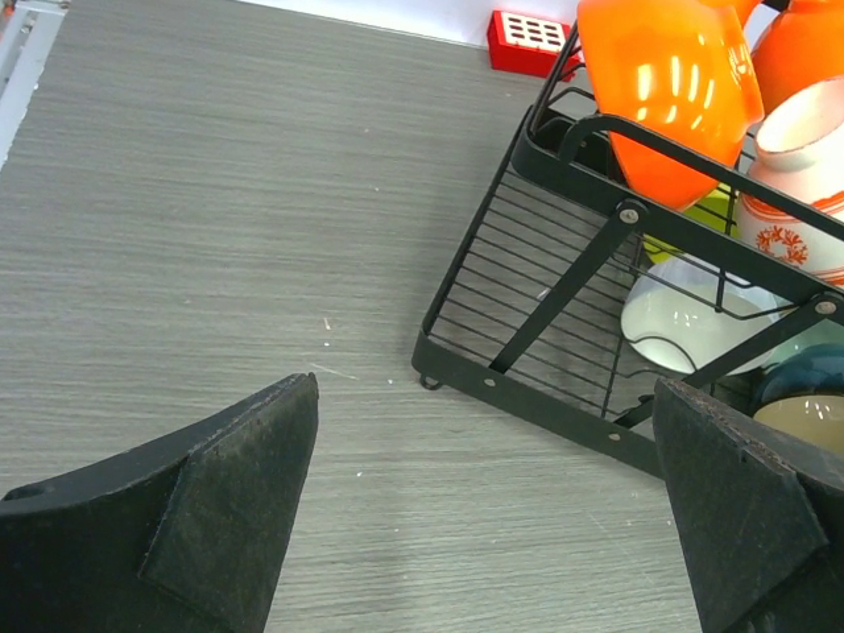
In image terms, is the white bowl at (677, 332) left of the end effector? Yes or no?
No.
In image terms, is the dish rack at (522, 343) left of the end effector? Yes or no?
No.
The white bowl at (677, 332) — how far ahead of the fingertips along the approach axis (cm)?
22.0 cm.
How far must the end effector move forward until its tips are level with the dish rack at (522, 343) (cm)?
13.0 cm.
